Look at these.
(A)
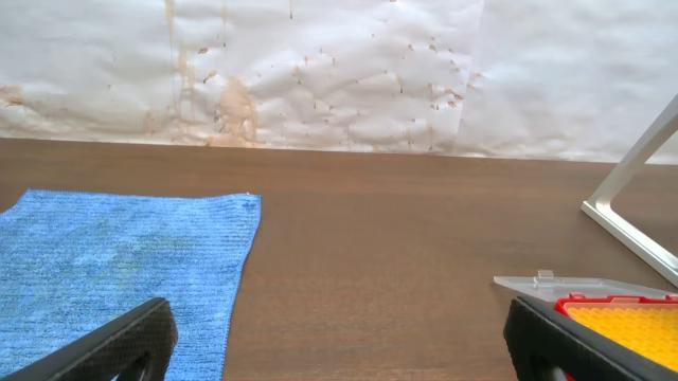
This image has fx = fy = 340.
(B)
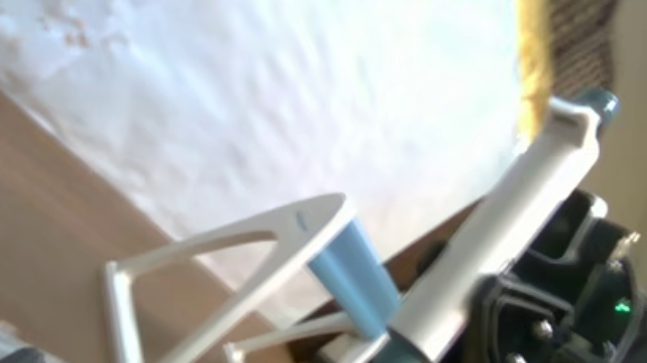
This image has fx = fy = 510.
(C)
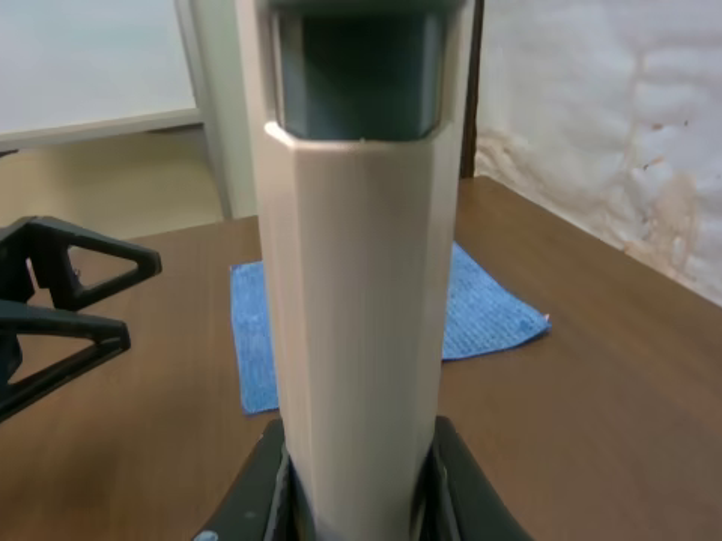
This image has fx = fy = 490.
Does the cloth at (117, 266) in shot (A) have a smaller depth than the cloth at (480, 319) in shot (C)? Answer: yes
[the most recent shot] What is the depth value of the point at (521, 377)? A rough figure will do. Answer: 443 mm
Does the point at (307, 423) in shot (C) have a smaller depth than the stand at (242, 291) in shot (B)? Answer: yes
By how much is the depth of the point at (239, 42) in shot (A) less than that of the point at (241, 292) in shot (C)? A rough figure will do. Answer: 90 mm
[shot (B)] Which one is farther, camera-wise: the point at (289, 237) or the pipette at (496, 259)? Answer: the point at (289, 237)
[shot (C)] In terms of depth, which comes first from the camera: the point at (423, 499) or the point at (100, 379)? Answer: the point at (423, 499)
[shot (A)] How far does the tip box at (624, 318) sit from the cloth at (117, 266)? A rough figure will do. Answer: 447 mm
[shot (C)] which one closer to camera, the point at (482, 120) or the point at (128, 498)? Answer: the point at (128, 498)
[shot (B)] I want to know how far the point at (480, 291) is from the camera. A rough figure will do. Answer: 225 mm
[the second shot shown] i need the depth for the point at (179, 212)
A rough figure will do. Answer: 809 mm
